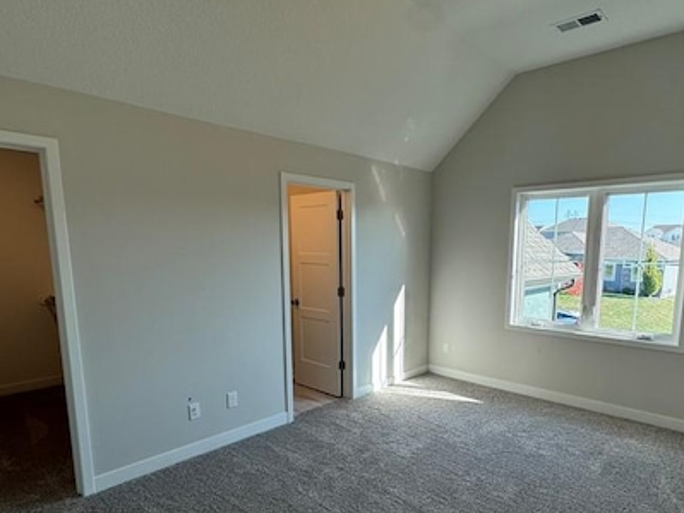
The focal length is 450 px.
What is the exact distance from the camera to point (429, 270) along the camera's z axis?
5.06 metres

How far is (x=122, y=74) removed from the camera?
2795mm

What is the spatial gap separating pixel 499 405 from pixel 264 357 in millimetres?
2187

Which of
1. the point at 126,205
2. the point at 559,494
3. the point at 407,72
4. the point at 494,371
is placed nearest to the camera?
the point at 559,494

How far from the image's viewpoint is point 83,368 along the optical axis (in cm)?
276

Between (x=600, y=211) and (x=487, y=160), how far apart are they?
4.03ft

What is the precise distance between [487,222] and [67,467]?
405 centimetres

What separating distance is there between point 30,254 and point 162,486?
3321mm

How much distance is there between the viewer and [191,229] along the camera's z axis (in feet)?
10.5

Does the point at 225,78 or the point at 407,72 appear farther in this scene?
the point at 407,72

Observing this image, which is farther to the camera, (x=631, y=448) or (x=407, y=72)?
(x=407, y=72)

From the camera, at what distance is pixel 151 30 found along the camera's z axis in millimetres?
2650

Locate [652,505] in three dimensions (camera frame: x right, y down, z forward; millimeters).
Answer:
(1815, 1448, 2263)

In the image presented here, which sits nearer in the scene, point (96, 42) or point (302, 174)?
point (96, 42)

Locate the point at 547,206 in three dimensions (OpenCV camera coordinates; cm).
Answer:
(197, -45, 415)

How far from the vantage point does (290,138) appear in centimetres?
372

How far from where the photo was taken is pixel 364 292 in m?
4.37

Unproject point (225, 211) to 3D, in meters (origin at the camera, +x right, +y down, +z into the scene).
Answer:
(-0.80, -0.29, 3.38)

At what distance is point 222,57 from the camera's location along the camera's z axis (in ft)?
9.62

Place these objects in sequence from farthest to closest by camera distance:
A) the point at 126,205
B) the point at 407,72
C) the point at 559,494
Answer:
1. the point at 407,72
2. the point at 126,205
3. the point at 559,494

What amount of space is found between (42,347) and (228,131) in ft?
11.3

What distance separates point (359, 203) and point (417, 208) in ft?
2.85

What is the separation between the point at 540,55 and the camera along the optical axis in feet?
12.6
